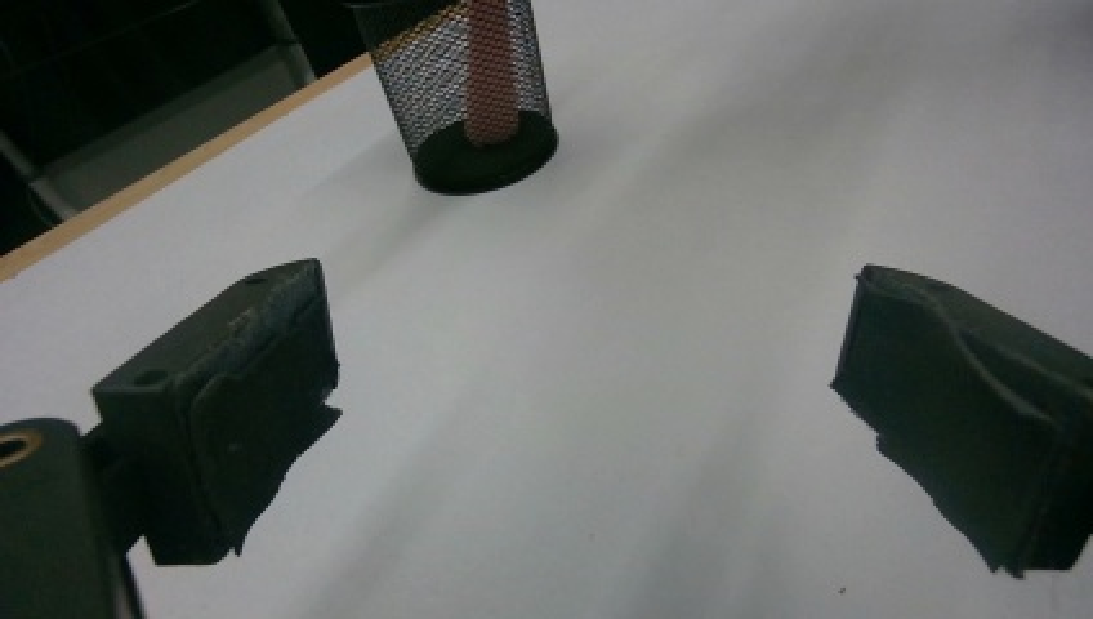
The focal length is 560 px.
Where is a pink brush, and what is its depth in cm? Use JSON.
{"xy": [491, 70], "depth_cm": 27.0}
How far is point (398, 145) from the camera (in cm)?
35.5
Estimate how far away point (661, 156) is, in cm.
28.4
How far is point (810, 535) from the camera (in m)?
0.138
